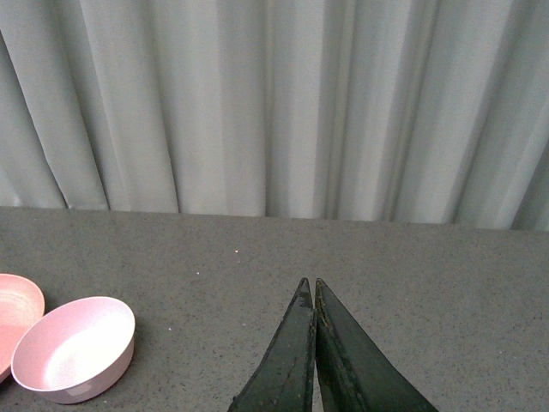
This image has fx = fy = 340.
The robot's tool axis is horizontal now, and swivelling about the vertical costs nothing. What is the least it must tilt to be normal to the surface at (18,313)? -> about 74°
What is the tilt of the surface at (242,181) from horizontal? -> about 83°
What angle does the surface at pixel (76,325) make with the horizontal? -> about 64°
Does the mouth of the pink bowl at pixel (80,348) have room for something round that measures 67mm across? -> yes
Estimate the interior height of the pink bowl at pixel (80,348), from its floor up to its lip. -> about 46mm
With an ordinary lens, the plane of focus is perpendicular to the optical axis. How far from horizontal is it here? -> about 60°
